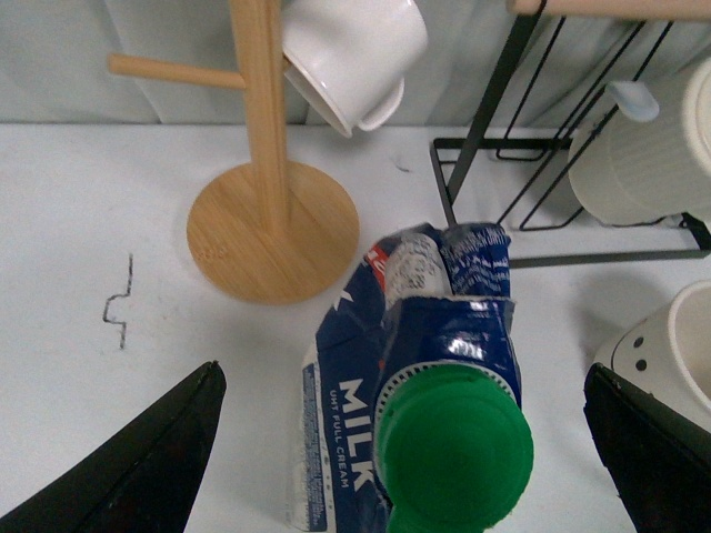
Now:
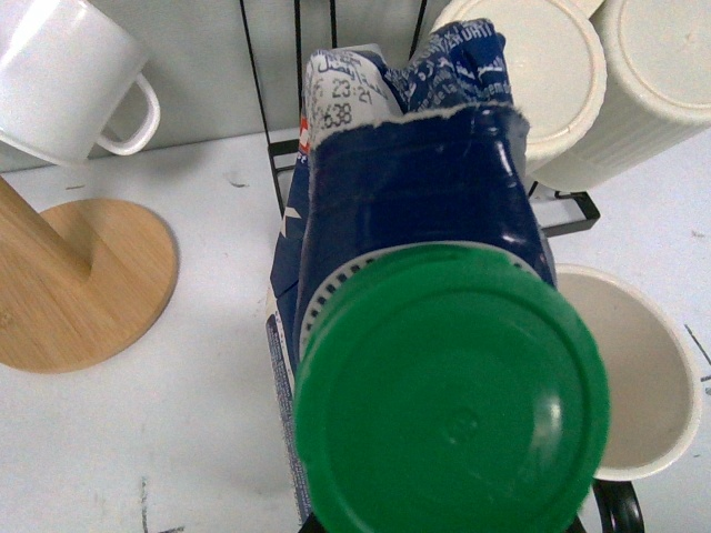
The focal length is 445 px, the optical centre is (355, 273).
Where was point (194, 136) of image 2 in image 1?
hidden
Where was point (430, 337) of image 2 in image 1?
moved
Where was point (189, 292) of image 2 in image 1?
hidden
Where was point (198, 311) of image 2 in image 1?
hidden
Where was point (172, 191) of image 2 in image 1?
[347, 165]
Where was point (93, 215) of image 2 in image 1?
[288, 175]
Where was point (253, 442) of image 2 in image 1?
hidden
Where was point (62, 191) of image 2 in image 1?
hidden
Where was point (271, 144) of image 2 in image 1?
[437, 139]
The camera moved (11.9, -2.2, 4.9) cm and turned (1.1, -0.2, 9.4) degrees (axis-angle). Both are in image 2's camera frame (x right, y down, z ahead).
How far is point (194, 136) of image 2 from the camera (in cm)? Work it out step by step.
In image 1: hidden, so can't triangulate
Depth ≈ 35.3 cm
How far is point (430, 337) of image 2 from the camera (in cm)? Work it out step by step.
In image 1: it moved, so can't triangulate
Depth ≈ 5.8 cm
